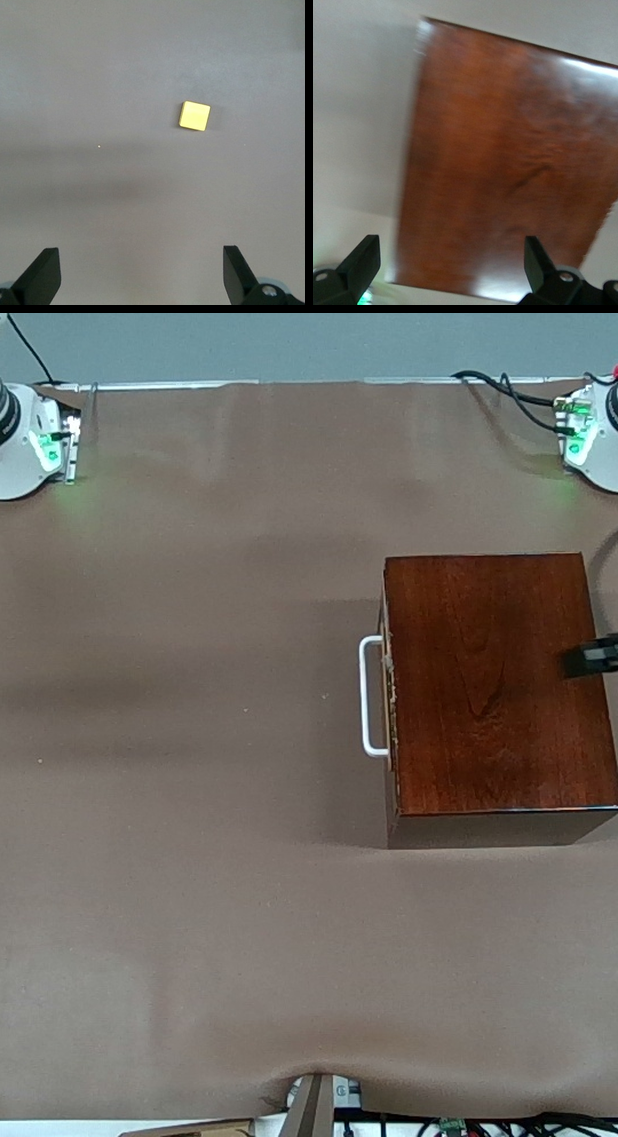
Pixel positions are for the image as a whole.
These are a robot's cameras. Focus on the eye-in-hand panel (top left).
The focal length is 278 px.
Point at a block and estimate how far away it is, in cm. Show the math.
Position in the image: (195, 114)
Endpoints: (180, 113), (209, 119)
Size in pixels = sqrt((209 - 180)**2 + (119 - 113)**2) = 30 px
Actual size ~ 5.8 cm
Distance = focal length * actual size / size in pixels = 278 * 5.8 / 30 = 53.7 cm
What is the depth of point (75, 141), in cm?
60.0
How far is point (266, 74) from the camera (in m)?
0.57
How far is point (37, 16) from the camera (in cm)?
55.8
